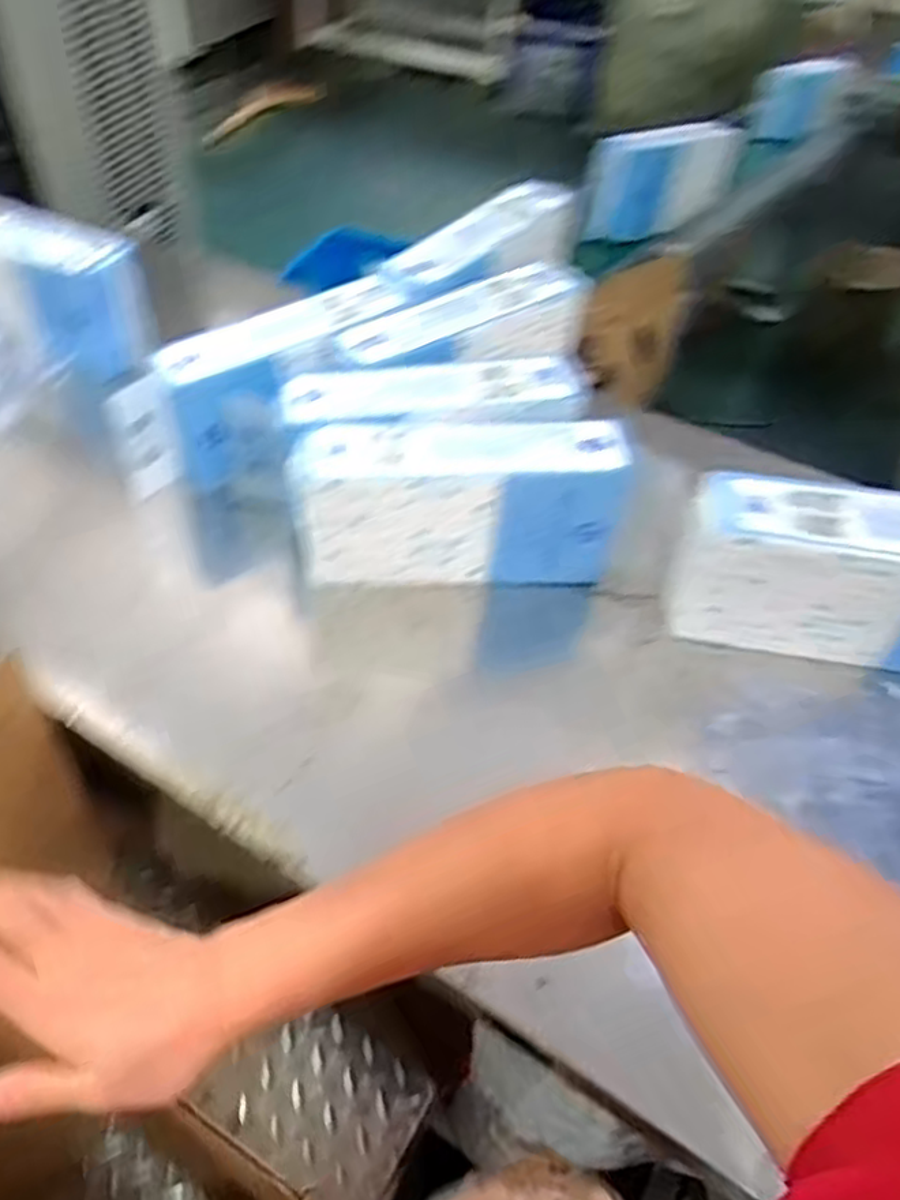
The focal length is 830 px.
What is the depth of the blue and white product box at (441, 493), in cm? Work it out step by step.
Edges: (291, 504), (626, 504)
Actual span ~ 34.7 cm
Apparent span = 626 - 291 = 335 px
Distance = focal length * actual span / apparent span = 830 * 34.7 / 335 = 86.0 cm
